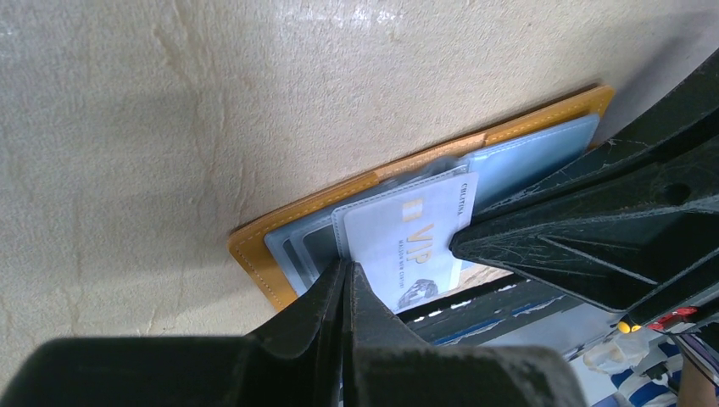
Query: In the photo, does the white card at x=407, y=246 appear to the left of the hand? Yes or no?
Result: no
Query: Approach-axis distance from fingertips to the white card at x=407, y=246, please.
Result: approximately 0.012 metres
